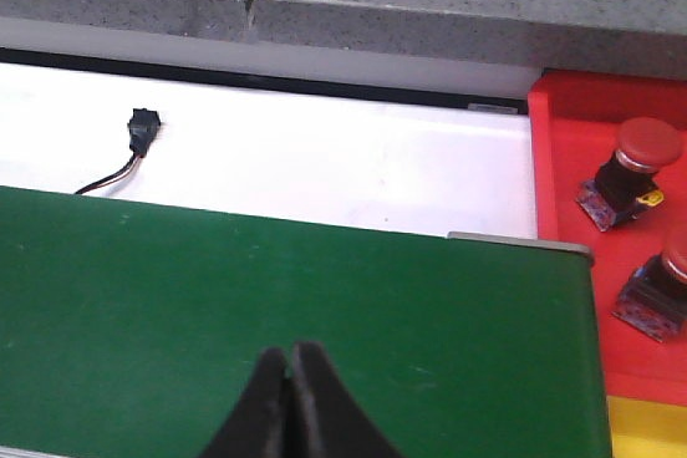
Is it true that the part of the yellow tray seen at <650, 431> is anywhere but the left half of the image?
(a) yes
(b) no
a
If this image were projected onto a see-through screen, is the red tray seen at <578, 110> on the right or left for viewers behind the screen?
(a) left
(b) right
a
